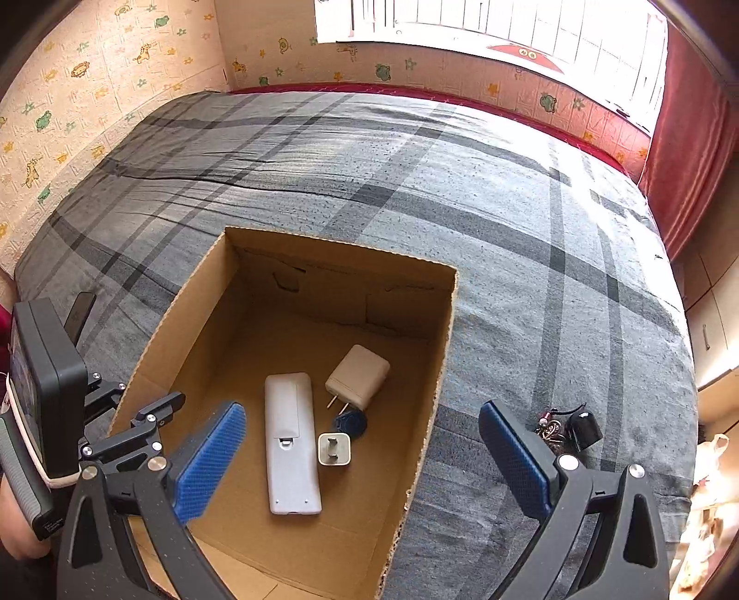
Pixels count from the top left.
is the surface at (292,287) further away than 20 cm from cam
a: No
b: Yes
b
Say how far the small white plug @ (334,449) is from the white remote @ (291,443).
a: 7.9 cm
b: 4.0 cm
b
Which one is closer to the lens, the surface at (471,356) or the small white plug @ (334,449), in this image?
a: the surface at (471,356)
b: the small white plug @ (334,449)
b
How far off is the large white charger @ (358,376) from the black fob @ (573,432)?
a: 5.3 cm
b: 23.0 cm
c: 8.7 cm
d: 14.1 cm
b
